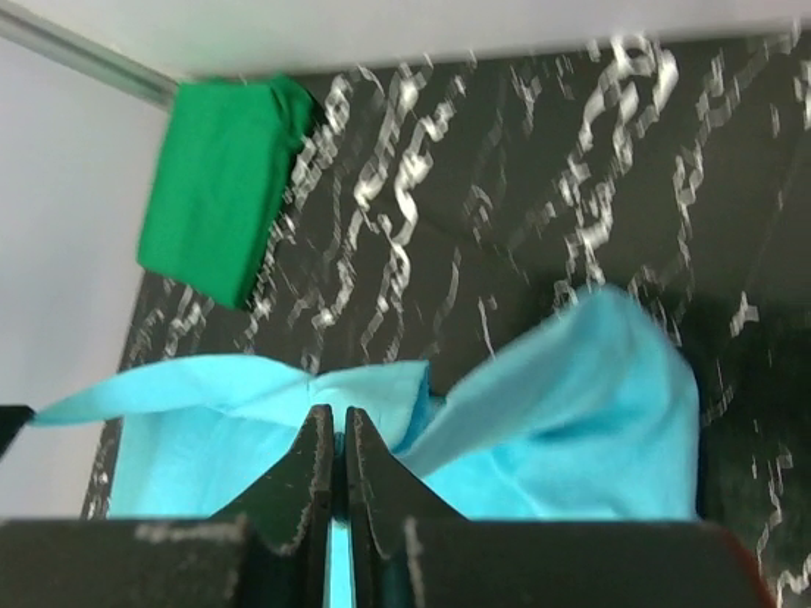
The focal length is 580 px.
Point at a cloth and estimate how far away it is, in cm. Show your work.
Location: (234, 135)
Edges: (183, 281), (252, 83)
Span in pixels = √((252 − 183)² + (281 − 83)²) = 210 px
True span ≈ 19.7 cm
Distance = focal length × true span / span in pixels = 580 × 19.7 / 210 = 54.4 cm
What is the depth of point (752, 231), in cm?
25.5
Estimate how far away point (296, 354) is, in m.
0.465
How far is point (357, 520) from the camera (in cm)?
7.9
